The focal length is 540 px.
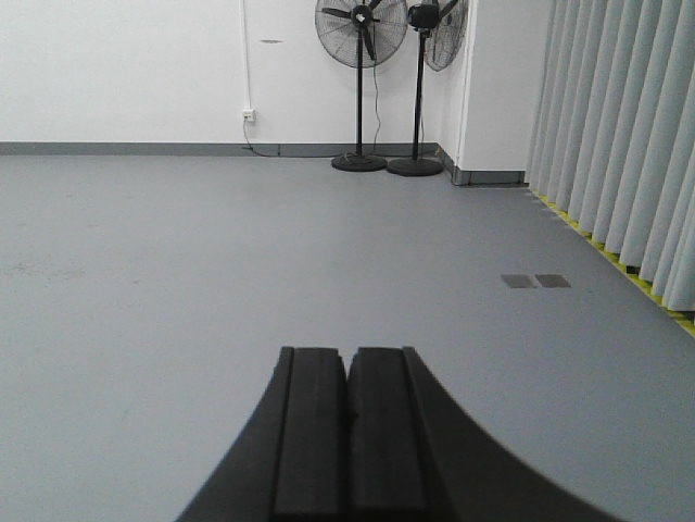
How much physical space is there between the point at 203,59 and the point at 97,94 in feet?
2.684

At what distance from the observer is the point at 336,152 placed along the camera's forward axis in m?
4.011

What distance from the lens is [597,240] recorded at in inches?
96.10

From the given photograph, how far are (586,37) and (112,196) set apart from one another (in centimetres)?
264.0

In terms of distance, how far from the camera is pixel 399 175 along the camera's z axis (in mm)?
3562

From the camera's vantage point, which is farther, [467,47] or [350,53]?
[350,53]

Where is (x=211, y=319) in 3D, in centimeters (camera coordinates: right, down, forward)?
(-48.2, 26.5, 188.6)

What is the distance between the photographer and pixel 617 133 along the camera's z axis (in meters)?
2.278

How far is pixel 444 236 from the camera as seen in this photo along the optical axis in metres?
2.583

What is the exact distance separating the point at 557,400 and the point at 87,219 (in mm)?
2392

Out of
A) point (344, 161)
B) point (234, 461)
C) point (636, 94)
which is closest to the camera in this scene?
point (234, 461)

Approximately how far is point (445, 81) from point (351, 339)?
248.6 centimetres

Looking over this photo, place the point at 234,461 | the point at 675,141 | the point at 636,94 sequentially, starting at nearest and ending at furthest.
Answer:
the point at 234,461
the point at 675,141
the point at 636,94

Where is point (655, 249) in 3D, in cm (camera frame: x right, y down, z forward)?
(114.0, 2.3, 202.8)

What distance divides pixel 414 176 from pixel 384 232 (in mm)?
1000

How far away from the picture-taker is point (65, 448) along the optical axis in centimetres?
133.0

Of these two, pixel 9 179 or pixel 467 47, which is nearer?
pixel 467 47

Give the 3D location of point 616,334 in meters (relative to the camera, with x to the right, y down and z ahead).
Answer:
(0.888, 0.303, 1.810)

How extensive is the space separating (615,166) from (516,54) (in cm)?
103.3

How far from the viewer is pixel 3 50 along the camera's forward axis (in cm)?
374.4

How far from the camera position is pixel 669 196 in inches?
76.85

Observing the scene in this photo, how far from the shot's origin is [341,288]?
2098mm

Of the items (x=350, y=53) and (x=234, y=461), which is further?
(x=350, y=53)
